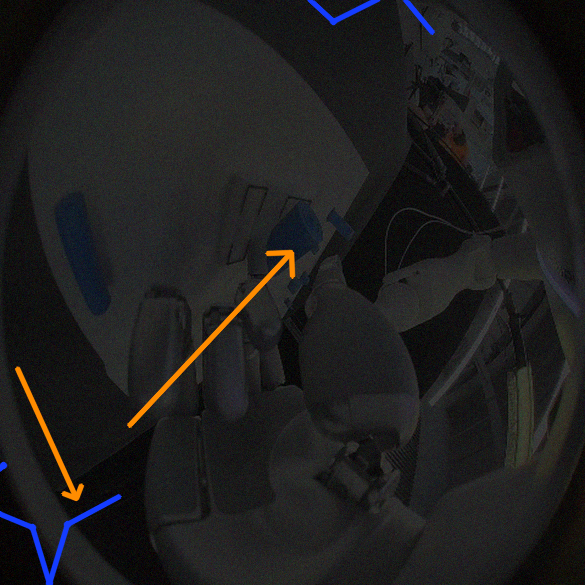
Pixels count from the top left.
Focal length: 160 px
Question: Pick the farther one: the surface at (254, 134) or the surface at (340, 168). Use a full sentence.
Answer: Between the surface at (340, 168) and the surface at (254, 134), the one that lies farther from the camera is the surface at (340, 168).

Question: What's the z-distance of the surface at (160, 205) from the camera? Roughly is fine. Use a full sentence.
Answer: Seen from the camera, the surface at (160, 205) lies at a depth of 0.07 meters.

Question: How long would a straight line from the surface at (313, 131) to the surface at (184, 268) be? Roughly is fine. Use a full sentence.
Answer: Between the surface at (313, 131) and the surface at (184, 268), the distance is 0.13 meters.

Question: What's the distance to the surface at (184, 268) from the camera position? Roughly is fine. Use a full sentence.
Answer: In camera coordinates, the surface at (184, 268) has a depth of 0.11 meters.

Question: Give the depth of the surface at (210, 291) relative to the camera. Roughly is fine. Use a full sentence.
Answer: The surface at (210, 291) appears at a camera distance of 0.15 meters.

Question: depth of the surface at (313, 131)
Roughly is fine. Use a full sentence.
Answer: The distance between the lens and the surface at (313, 131) is 0.11 meters.

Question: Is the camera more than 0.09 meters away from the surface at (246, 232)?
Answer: Yes

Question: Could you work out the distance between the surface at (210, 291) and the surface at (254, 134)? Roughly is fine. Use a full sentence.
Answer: The surface at (254, 134) lies at a distance from the surface at (210, 291) of about 0.11 meters.

